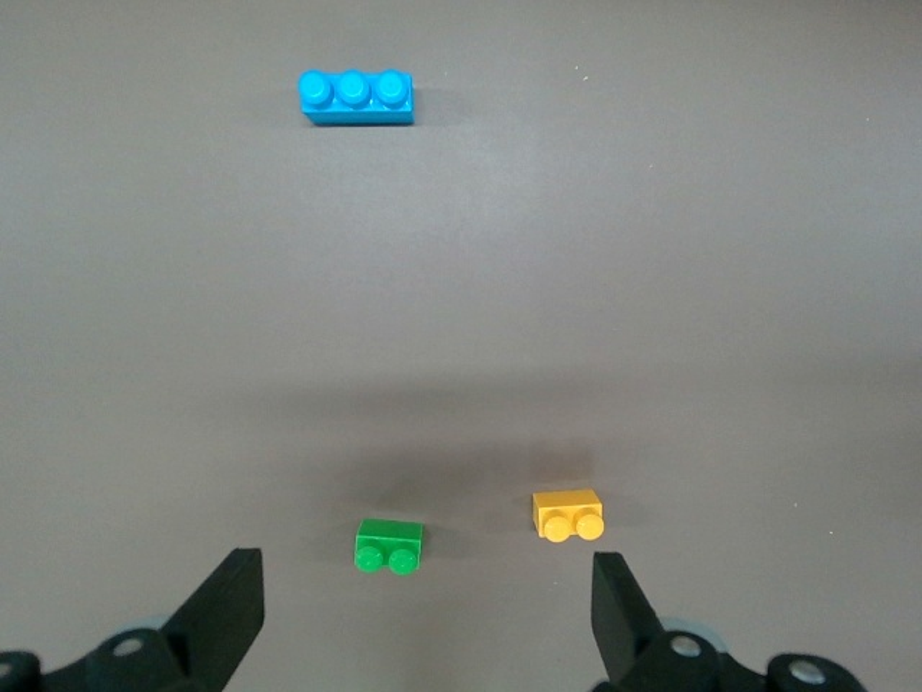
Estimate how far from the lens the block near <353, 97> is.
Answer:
The camera sees the block near <353, 97> at a depth of 46.1 cm.
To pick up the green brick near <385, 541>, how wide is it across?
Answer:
The width across the green brick near <385, 541> works out to 4.3 cm.
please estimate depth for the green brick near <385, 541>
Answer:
The distance between the lens and the green brick near <385, 541> is 53.3 cm.
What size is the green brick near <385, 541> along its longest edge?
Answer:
Based on the photo, the length of the green brick near <385, 541> is estimated at 6.2 cm.
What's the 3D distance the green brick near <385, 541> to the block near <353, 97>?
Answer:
The distance separating the green brick near <385, 541> and the block near <353, 97> is roughly 39.9 cm.
